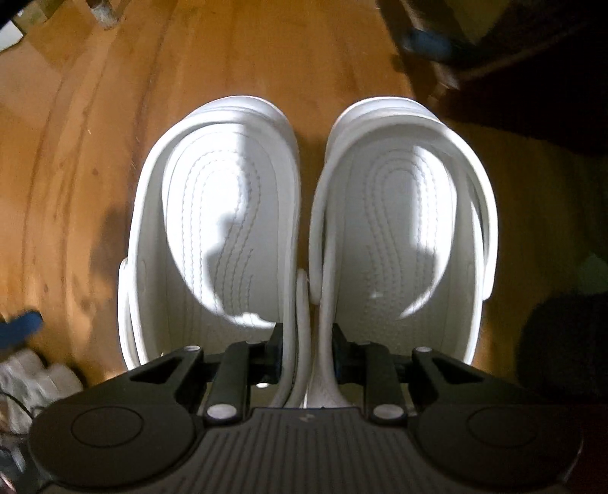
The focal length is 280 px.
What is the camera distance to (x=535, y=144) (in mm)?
328

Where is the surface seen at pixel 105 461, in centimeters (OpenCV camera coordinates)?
(-3.6, 3.6, 3.1)

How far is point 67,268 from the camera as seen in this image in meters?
0.325

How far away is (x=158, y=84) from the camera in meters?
0.368

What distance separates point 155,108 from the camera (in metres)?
0.362

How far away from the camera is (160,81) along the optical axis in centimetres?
36.9

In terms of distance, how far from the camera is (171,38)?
1.262 feet

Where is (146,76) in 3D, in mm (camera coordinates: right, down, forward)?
(-292, -343, 369)

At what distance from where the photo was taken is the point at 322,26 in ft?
1.319

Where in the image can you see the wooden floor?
(95,133)

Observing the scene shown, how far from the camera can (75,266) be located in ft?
1.074
